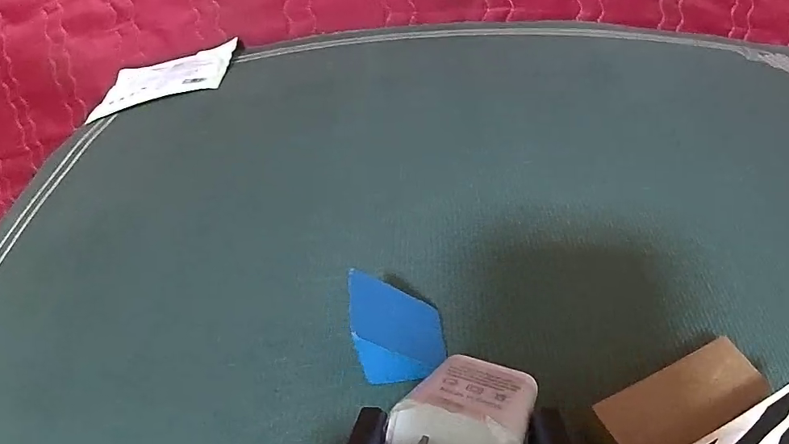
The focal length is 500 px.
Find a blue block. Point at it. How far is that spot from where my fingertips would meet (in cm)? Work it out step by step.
Where the fingertips would meet: at (463, 420), depth: about 13.1 cm
Blue block: at (395, 330), depth: about 15.6 cm
Ahead = object depth - fingertip depth = 15.6 - 13.1 = 2.5 cm
Right of the fingertips: about -2.1 cm
Down from the fingertips: about -2.2 cm
Total distance = sqrt(ahead^2 + right^2 + down^2) = sqrt(2.5^2 + (-2.1)^2 + (-2.2)^2) = 3.9 cm
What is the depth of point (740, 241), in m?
0.212
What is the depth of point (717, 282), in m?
0.193
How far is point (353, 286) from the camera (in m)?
0.155
